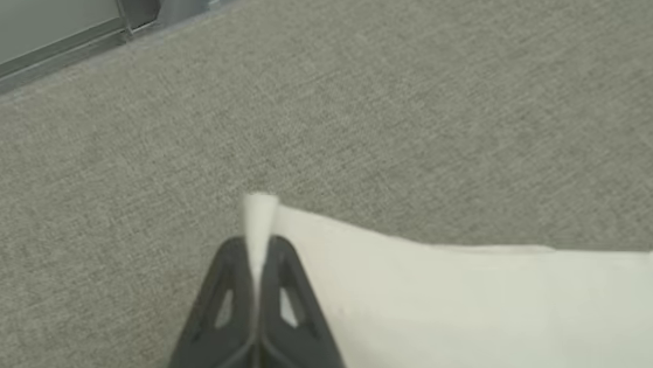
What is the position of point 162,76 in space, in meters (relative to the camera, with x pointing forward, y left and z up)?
(0.180, 0.052, 0.035)

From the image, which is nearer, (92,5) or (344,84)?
(344,84)

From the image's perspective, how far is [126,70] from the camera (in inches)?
7.09

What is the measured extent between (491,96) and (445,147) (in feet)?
0.084

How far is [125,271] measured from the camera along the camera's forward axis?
14.3cm

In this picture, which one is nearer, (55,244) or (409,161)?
(55,244)

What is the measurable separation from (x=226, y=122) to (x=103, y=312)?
6.7cm

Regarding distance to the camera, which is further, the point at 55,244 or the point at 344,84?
the point at 344,84

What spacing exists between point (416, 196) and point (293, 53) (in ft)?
0.208

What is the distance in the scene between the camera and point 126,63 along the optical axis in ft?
0.598

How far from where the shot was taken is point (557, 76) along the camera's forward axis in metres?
0.195

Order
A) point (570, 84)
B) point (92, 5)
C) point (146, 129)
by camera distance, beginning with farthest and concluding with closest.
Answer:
point (92, 5) → point (570, 84) → point (146, 129)

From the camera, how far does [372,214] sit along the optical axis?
0.161m

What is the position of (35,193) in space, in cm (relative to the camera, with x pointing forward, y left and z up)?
(15.2, 8.2, -0.2)

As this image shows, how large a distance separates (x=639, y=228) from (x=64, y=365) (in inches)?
6.24

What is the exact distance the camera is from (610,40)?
207 mm

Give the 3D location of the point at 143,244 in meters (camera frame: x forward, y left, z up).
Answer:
(0.148, 0.049, -0.016)

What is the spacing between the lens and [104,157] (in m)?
0.161

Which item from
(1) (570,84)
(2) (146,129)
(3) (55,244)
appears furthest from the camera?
(1) (570,84)

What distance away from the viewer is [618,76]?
199 mm

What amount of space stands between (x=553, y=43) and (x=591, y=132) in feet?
0.117

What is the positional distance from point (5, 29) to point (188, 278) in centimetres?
38.6

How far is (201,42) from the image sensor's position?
189mm
